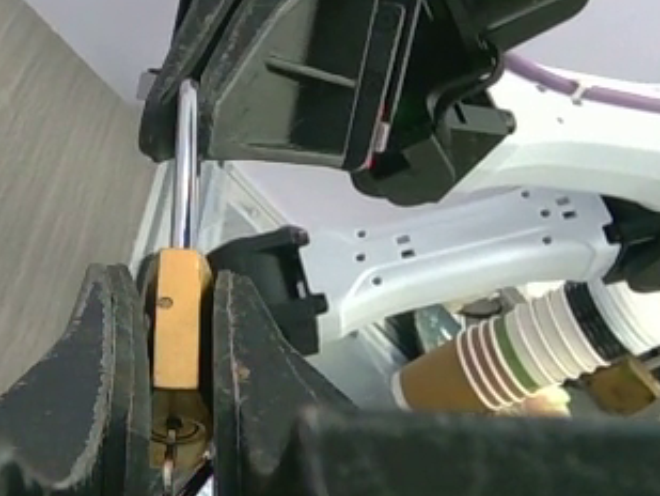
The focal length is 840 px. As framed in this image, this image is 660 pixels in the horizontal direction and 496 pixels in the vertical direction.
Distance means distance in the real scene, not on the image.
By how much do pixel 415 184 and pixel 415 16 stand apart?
15.3cm

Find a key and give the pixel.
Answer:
(169, 439)

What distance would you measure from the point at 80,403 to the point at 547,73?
385 millimetres

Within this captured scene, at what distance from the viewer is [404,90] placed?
353 mm

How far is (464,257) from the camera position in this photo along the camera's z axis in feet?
1.743

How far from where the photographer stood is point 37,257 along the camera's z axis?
0.564m

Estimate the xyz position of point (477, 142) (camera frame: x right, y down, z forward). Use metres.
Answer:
(0.065, -0.048, 0.389)

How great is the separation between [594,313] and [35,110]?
0.552 metres

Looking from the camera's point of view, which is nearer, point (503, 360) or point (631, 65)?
point (631, 65)

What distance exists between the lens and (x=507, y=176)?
43.4cm

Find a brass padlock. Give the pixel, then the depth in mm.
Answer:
(180, 317), 124 mm

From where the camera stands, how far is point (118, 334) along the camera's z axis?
10.6 centimetres

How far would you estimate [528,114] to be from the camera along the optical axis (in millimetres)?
416

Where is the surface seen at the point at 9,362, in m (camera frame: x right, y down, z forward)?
(-0.198, 0.072, 0.503)

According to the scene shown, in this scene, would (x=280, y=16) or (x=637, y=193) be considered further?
(x=637, y=193)

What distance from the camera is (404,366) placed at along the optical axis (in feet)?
3.202

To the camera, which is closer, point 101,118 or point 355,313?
point 355,313

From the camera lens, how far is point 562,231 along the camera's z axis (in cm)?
52.9
